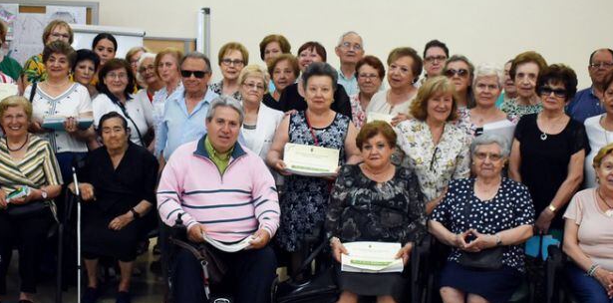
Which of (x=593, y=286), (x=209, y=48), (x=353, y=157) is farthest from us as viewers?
(x=209, y=48)

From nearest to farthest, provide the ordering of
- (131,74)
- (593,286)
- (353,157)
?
(593,286)
(353,157)
(131,74)

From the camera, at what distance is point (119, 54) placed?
7.50m

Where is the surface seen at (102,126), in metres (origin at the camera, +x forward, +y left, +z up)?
(4.72, 1.23, 0.15)

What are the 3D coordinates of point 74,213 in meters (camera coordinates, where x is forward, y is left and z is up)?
(4.75, 1.41, -0.38)

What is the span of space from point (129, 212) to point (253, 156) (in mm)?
1039

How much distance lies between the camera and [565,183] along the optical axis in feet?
13.4

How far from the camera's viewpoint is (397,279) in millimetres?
3823

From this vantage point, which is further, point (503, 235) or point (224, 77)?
point (224, 77)

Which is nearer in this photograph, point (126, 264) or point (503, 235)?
point (503, 235)

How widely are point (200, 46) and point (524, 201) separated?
4659mm

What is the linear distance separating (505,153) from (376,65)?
4.22ft

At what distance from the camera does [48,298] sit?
4.88 metres

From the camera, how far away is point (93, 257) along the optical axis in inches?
188

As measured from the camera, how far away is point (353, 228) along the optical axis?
397 cm

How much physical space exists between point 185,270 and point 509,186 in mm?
1646

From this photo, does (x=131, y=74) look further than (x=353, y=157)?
Yes

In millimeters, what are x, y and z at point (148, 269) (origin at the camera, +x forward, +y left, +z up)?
(5709, 1159, -863)

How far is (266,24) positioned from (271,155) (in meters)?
3.68

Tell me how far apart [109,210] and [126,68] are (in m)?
1.04

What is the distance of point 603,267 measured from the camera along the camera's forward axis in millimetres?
3720

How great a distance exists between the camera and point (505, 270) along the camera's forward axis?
3.86 meters

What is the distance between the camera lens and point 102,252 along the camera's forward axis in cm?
465
